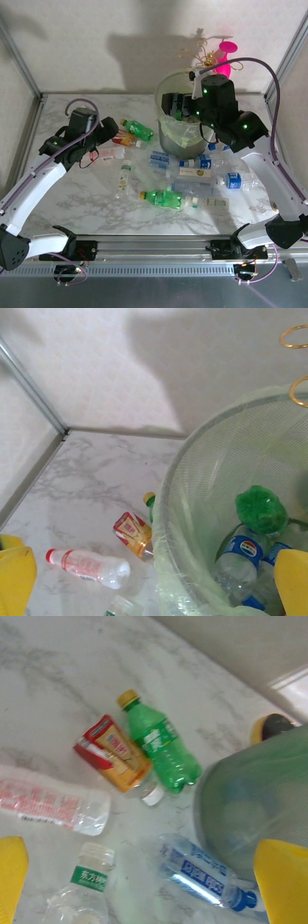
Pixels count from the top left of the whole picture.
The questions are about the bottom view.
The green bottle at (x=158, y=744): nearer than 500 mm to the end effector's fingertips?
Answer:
Yes.
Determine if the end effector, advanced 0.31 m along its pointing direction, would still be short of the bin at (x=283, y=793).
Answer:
No.
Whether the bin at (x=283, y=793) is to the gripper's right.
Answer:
Yes.
